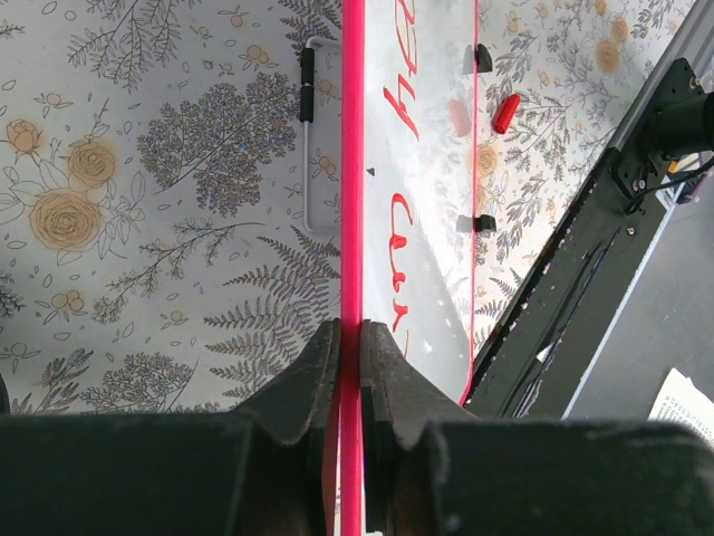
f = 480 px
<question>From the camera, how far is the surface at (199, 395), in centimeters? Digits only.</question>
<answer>34.7</answer>
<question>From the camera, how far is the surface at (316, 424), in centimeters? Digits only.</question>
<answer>7.1</answer>
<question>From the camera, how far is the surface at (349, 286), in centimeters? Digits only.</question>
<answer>14.1</answer>
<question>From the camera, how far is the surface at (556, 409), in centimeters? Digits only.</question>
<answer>50.6</answer>
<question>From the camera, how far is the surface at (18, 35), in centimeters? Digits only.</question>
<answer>29.6</answer>
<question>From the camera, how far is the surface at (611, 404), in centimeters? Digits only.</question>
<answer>54.7</answer>
